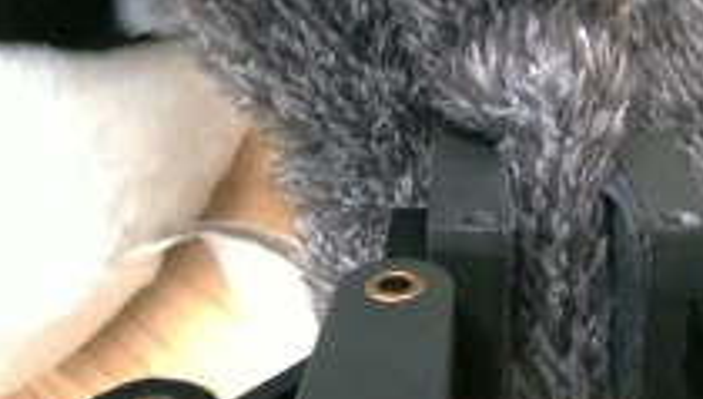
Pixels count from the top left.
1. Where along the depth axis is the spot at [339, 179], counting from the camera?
Approximately 0.110 m.
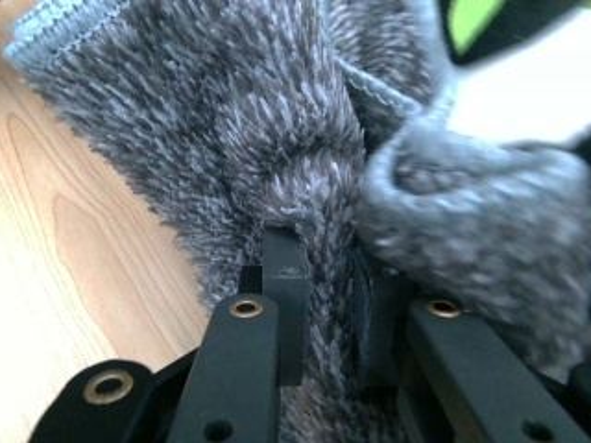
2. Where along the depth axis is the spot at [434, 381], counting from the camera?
Approximately 0.061 m.
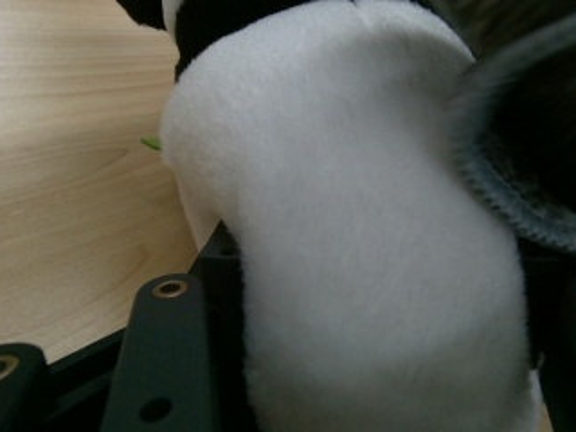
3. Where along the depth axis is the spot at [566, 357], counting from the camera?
Approximately 0.064 m.
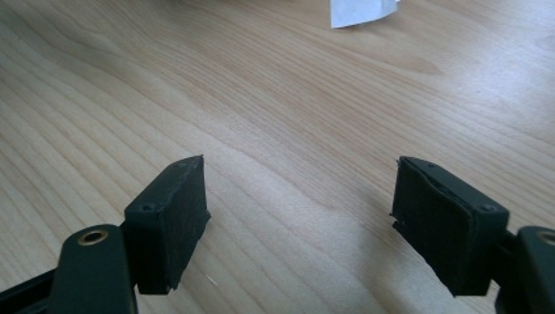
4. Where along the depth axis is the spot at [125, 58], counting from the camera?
Approximately 0.147 m.
